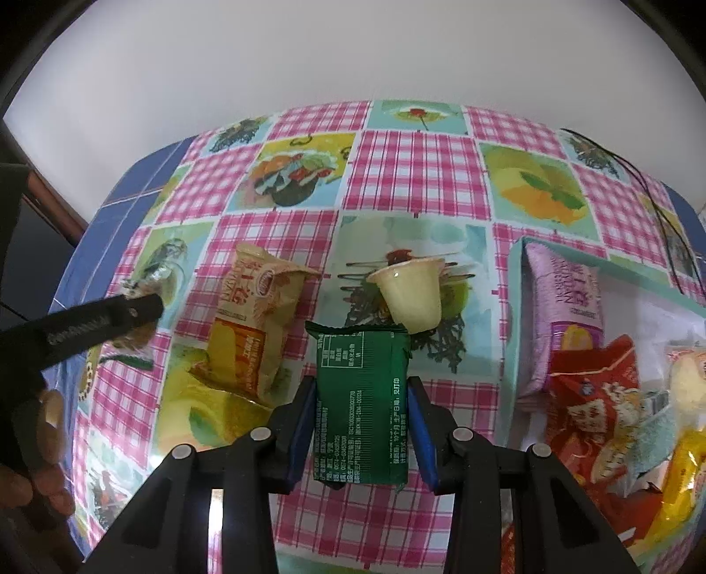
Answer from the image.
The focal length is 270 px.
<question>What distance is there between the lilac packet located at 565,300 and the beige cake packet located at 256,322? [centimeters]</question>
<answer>17.1</answer>
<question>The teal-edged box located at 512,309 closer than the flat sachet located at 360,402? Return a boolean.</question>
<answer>false</answer>
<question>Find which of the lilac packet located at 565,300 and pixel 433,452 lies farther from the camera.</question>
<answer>lilac packet located at 565,300</answer>
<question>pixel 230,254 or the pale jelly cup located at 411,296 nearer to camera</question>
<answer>pale jelly cup located at 411,296</answer>
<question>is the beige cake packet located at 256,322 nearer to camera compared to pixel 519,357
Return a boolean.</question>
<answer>false</answer>
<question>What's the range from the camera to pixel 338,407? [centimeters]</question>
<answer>10.3</answer>
